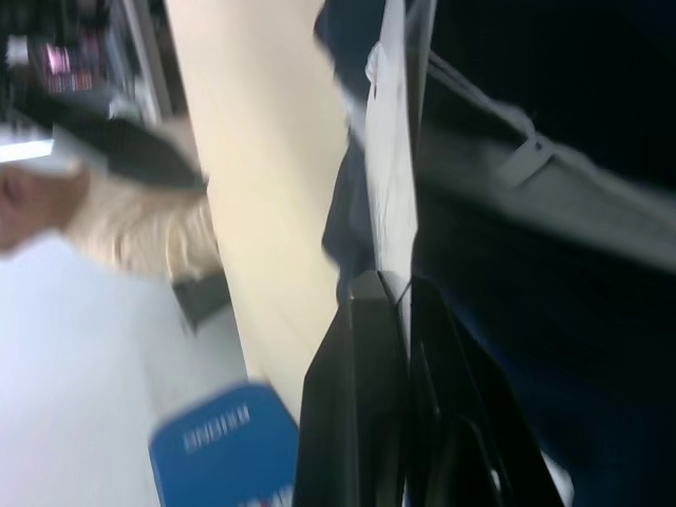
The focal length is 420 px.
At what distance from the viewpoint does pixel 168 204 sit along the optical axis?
2.754ft

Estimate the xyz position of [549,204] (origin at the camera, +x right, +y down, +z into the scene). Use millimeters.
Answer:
(57, -14, 111)

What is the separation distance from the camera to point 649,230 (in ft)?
0.34

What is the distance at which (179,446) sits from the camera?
54.8 centimetres

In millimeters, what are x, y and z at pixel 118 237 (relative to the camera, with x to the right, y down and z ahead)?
(-444, -36, 845)

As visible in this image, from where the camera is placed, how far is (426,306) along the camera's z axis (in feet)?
0.23

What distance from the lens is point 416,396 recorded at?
0.06 meters

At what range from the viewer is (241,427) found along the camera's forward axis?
568mm

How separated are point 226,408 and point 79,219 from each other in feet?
1.77

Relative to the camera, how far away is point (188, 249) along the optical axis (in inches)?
32.51

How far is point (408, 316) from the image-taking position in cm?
7.0

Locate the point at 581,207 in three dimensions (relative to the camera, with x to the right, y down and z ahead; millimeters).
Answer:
(63, -12, 108)

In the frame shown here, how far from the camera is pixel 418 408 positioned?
62 millimetres

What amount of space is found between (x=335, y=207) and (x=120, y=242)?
77.2 cm
